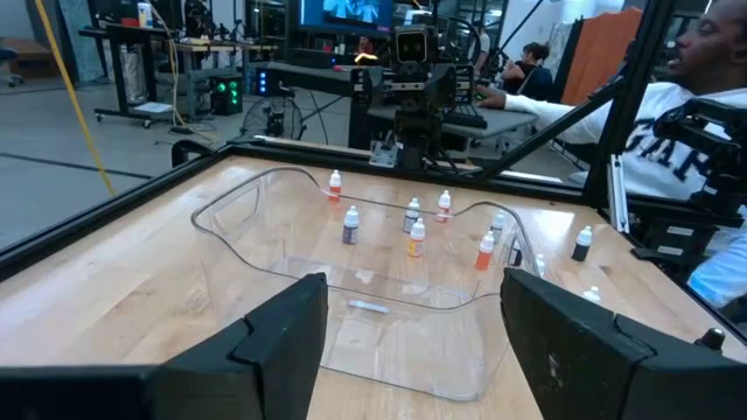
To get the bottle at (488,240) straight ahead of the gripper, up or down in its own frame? down
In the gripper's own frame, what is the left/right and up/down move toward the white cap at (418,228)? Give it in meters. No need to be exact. right: 0.04 meters, then down: 0.13 meters
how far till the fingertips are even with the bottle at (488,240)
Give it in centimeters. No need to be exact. 35 centimeters
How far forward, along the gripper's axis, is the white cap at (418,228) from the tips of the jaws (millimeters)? 366 millimeters
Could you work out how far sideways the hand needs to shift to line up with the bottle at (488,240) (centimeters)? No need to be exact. right: 13 centimeters
